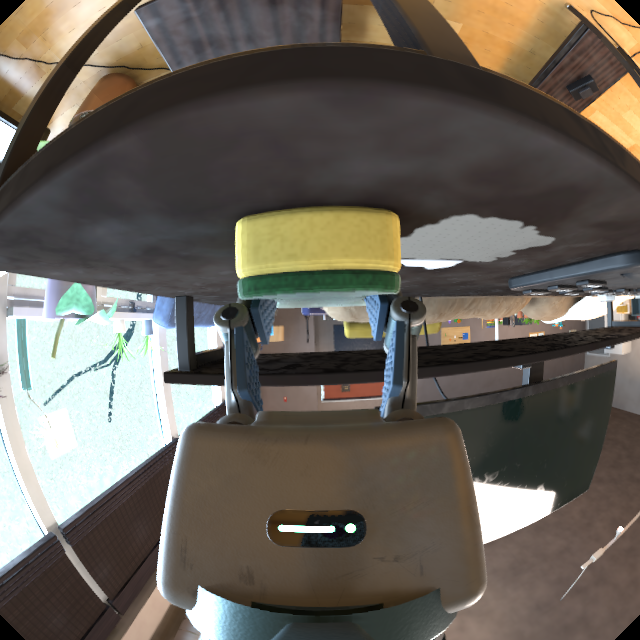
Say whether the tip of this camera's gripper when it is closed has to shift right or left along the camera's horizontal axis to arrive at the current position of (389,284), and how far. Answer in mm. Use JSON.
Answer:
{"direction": "right", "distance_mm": 24}

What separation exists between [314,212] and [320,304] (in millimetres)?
62

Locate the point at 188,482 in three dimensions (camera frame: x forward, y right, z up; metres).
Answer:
(0.045, -0.029, -0.036)

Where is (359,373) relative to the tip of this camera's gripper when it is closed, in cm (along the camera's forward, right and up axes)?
(15.6, 4.5, -7.9)

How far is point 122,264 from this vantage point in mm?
133

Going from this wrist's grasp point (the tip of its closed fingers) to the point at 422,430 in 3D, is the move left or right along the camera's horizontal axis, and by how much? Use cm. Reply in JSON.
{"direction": "right", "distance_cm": 2.3}

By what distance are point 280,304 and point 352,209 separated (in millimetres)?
80

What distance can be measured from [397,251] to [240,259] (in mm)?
57

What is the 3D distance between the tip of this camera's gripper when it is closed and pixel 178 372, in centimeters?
25.9

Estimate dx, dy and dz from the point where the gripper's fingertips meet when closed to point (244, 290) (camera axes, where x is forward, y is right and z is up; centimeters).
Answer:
(-4.4, -2.7, -0.8)

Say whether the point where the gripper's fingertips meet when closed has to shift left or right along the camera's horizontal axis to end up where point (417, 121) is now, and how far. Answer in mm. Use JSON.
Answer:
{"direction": "right", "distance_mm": 21}

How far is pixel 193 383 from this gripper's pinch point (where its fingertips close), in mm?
246

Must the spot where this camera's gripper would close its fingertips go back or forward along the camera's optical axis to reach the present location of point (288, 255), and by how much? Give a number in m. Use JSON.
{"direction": "back", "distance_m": 0.048}

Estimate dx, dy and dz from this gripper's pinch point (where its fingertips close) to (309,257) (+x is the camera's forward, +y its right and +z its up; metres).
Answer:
(-0.048, -0.003, 0.003)

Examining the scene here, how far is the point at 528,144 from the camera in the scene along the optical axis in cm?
4.0

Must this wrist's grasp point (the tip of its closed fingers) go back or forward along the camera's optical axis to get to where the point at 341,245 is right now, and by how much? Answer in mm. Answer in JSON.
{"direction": "back", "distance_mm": 48}

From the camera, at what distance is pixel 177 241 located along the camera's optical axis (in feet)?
0.364

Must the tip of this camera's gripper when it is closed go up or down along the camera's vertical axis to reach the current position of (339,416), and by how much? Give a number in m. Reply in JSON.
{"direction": "down", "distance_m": 0.043}

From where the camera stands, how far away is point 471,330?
4.853 meters

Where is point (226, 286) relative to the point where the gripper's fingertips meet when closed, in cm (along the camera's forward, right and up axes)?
(13.0, -9.9, 1.7)
